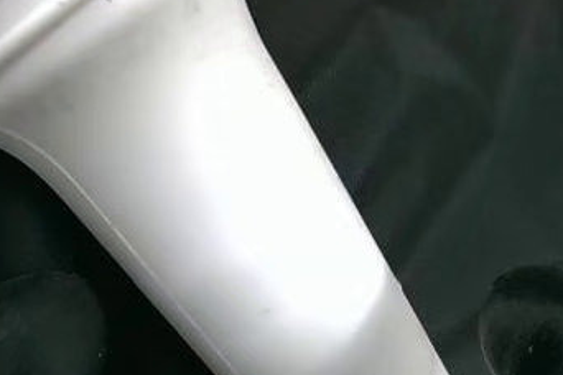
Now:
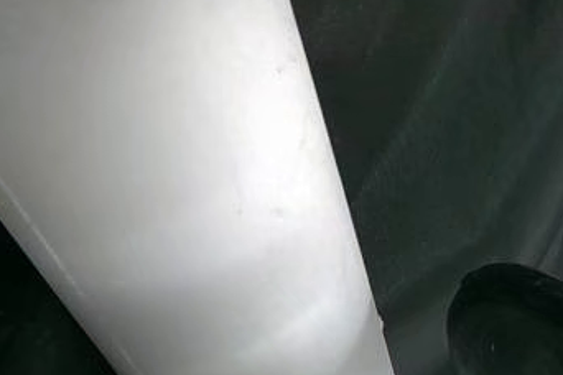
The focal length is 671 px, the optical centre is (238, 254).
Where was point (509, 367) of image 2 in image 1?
on the gripper
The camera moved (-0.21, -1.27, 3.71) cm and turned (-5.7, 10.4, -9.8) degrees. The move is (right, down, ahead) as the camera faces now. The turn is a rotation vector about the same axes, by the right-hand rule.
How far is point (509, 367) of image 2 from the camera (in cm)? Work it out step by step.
Match in image 1: it moves with the camera, so can't triangulate
Depth ≈ 7.7 cm
